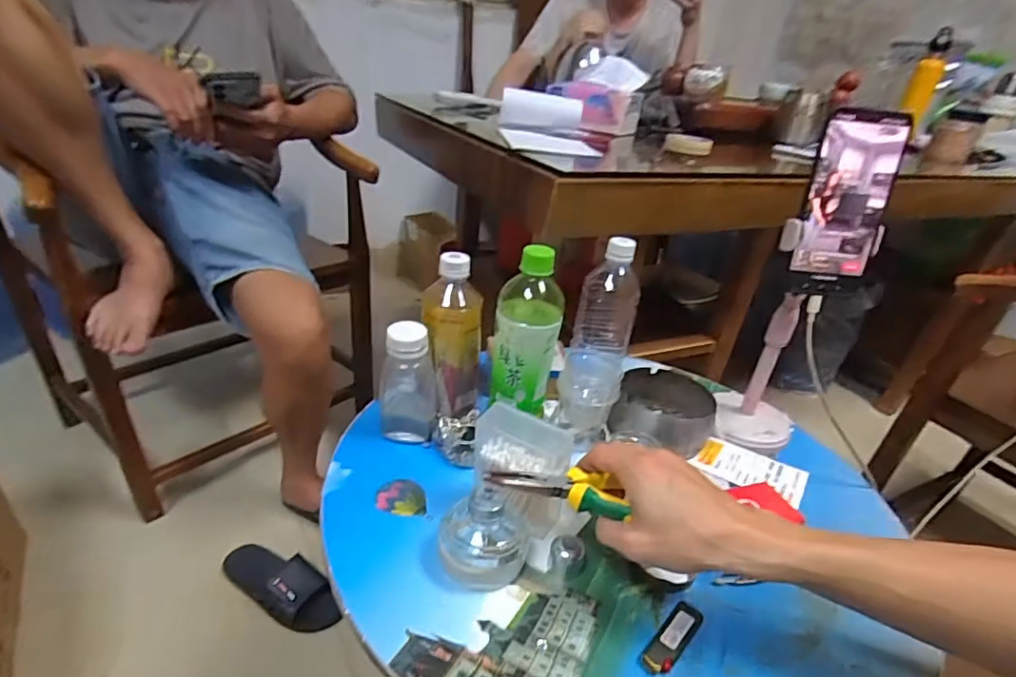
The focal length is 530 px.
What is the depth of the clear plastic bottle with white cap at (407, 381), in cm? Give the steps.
Edge pixels: (407, 320), (407, 444)
Actual span across the line of sight ~ 13.0 cm
Apparent span = 444 - 320 = 124 px
Depth = focal length * actual span / apparent span = 530 * 13.0 / 124 = 55.6 cm
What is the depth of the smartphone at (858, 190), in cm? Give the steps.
Edge pixels: (873, 109), (820, 294)
Actual span across the line of sight ~ 17.8 cm
Apparent span = sqrt((873 - 820)**2 + (294 - 109)**2) = 192 px
Depth = focal length * actual span / apparent span = 530 * 17.8 / 192 = 49.1 cm
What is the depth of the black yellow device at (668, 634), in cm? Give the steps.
Edge pixels: (695, 608), (649, 672)
Actual span across the line of sight ~ 6.0 cm
Apparent span = sqrt((695 - 649)**2 + (672 - 608)**2) = 79 px
Depth = focal length * actual span / apparent span = 530 * 6.0 / 79 = 40.3 cm
